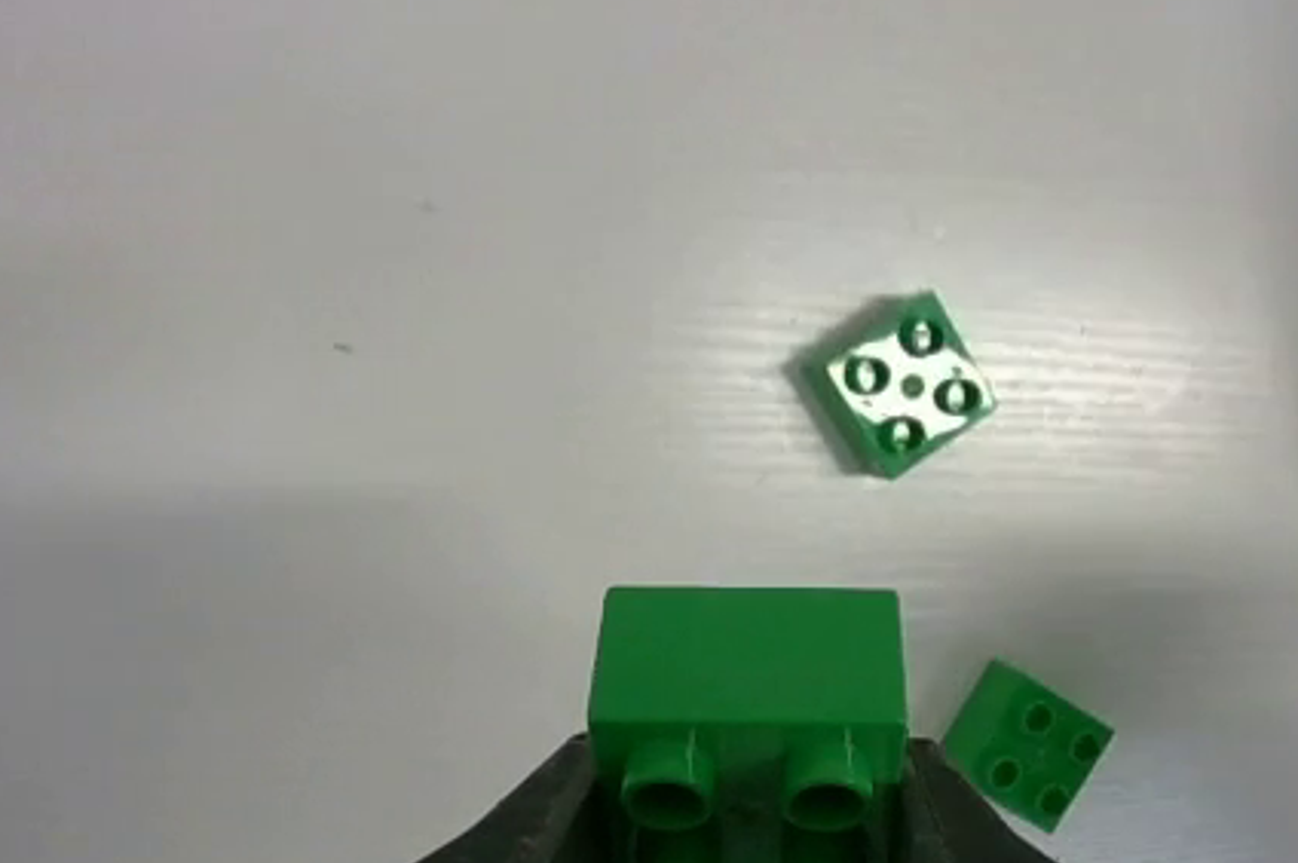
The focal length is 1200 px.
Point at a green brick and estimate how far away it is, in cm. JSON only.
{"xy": [748, 705], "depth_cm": 11.7}
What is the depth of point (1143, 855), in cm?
33.6
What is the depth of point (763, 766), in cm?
12.0
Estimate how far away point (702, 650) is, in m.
0.122
